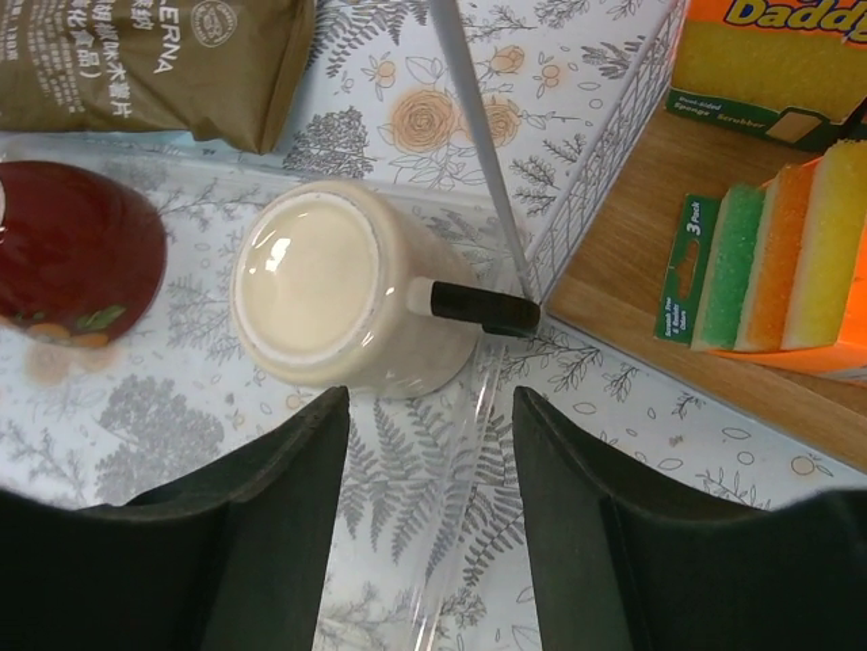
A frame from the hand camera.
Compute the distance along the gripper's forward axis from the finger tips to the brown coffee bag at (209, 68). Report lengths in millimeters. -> 225 millimeters
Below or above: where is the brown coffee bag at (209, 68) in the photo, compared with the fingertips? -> Above
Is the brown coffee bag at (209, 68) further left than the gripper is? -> Yes
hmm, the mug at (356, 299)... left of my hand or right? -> Left
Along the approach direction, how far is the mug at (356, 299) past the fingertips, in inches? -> 2.1 inches
